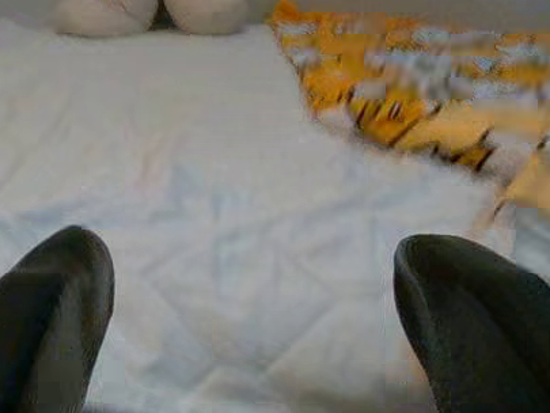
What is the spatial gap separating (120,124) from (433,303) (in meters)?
0.707

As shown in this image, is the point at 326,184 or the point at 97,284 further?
the point at 326,184

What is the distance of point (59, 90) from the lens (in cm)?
87.6

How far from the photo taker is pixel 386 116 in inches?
28.38

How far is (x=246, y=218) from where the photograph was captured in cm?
53.5

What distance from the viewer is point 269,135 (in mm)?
735

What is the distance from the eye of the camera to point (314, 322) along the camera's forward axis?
0.435m

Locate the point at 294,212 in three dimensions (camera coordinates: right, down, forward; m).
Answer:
(0.017, 0.006, 0.551)

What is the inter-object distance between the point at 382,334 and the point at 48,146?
0.458 m

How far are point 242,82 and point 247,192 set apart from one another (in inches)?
16.88

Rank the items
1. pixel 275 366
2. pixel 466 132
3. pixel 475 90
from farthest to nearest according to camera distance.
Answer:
pixel 475 90, pixel 466 132, pixel 275 366

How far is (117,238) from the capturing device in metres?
0.485

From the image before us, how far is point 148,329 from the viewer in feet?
1.346

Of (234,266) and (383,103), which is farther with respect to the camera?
(383,103)

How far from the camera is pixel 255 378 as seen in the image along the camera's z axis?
1.324ft

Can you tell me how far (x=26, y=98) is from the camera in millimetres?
823

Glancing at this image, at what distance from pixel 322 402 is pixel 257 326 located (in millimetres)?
71

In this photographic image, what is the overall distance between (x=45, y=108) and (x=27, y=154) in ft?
0.591

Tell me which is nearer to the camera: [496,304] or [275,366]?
[496,304]

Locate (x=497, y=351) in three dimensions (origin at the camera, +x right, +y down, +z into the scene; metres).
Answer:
(0.028, 0.018, 0.073)

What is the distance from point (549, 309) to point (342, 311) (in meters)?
0.379

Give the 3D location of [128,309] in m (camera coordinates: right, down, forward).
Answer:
(-0.114, 0.080, 0.421)

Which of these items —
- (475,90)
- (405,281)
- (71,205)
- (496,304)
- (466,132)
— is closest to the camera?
(496,304)
